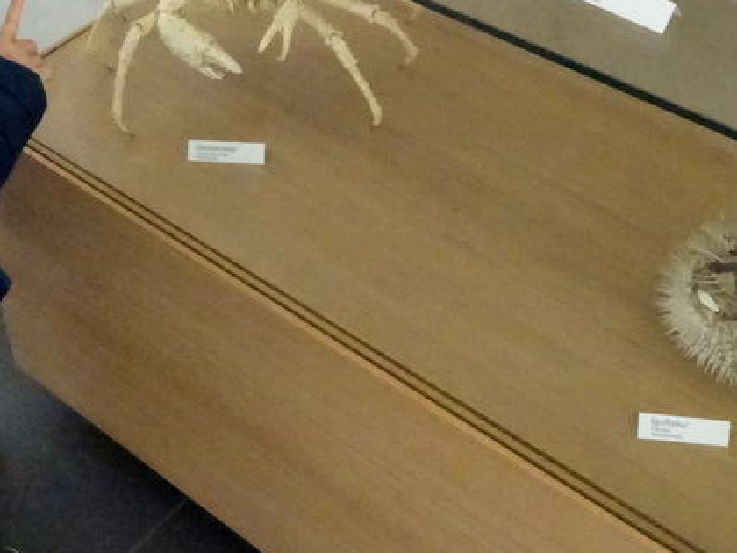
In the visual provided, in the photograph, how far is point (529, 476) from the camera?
1.04m

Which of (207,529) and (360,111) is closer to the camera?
(360,111)

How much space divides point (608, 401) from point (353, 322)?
24 centimetres

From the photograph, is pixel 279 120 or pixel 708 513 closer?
pixel 708 513

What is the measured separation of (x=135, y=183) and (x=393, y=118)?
0.98 feet

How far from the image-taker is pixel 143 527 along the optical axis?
1.64m

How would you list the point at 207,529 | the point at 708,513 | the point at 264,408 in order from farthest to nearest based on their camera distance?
the point at 207,529, the point at 264,408, the point at 708,513

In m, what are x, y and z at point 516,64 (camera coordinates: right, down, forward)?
(0.17, -0.24, 1.36)

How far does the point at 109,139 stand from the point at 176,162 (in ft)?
0.28

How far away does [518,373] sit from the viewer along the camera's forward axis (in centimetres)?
110

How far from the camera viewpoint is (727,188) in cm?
125

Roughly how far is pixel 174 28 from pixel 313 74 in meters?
0.19

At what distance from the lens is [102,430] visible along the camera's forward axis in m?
1.71

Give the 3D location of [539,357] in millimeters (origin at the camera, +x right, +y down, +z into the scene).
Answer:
(152, 71, 1114)

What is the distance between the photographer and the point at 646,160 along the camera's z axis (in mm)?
1290

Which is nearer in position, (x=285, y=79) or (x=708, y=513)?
(x=708, y=513)

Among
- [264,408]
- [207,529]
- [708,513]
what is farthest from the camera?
[207,529]

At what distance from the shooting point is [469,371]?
1109 millimetres

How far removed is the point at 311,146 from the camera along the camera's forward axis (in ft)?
4.33

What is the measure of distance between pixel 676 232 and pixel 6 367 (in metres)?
1.09

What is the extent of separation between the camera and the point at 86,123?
1.33m

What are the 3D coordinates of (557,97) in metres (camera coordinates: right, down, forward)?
(0.21, -0.20, 1.35)

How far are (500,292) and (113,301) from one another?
464 mm
